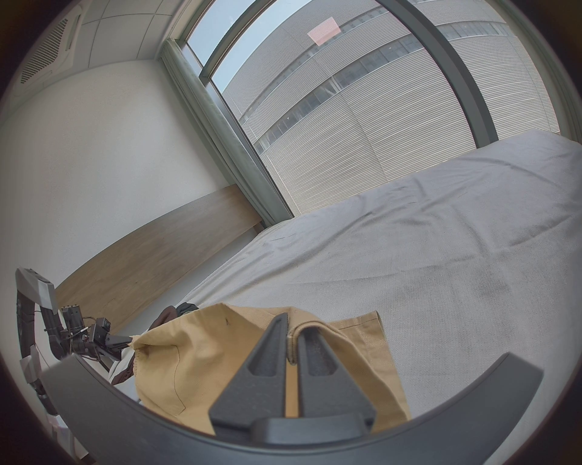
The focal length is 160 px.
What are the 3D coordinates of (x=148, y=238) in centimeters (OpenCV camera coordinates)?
(-81.9, 3.3, 71.2)

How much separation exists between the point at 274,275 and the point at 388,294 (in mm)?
318

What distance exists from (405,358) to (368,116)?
1.004 m

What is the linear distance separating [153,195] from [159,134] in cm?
55.8

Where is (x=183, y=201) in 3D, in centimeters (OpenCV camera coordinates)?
(-74.6, -21.6, 96.2)

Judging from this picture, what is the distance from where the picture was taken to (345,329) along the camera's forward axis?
0.174m

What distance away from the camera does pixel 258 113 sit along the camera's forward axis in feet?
3.316

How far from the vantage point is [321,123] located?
834 millimetres

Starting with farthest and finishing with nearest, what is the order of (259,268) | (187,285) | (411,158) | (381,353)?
(187,285) > (411,158) > (259,268) > (381,353)

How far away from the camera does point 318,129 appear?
2.828 ft

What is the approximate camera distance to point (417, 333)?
121mm

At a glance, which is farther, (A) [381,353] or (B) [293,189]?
(B) [293,189]

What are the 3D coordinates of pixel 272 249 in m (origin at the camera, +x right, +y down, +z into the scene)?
(-0.079, 0.074, 0.701)

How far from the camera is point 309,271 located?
1.201 ft

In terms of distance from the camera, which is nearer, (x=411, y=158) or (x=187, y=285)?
(x=411, y=158)

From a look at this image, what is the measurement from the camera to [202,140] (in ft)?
3.842

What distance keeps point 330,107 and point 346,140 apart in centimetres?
22.4

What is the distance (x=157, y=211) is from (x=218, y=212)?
0.417 meters

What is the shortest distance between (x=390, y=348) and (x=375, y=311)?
0.161 feet

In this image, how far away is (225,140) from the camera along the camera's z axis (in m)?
1.028

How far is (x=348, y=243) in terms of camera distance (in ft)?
1.254

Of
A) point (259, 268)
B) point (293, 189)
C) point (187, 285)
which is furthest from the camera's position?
point (293, 189)

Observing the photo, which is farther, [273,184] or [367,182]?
[273,184]
